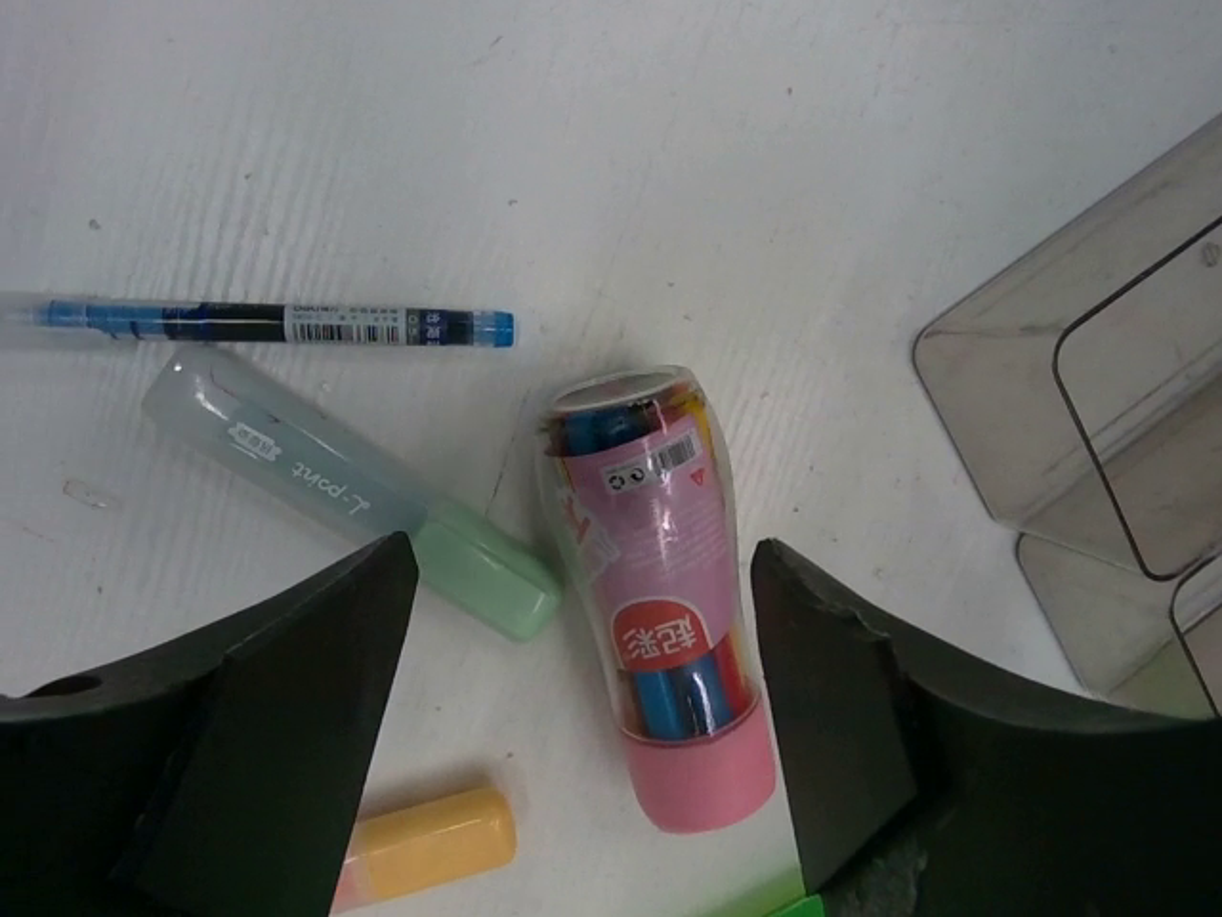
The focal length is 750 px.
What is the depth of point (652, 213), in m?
0.209
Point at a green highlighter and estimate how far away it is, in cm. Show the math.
Pixel: (252, 425)
Opposite edges: (165, 371), (553, 611)
Apparent size = sqrt((553 - 165)**2 + (611 - 371)**2) = 456 px
Real size ~ 11.6 cm
Distance from the camera = focal length * real size / apparent size = 750 * 11.6 / 456 = 19.1 cm
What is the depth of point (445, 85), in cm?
19.2
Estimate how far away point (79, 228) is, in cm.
18.0
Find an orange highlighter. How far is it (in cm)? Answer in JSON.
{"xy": [405, 851], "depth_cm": 20.9}
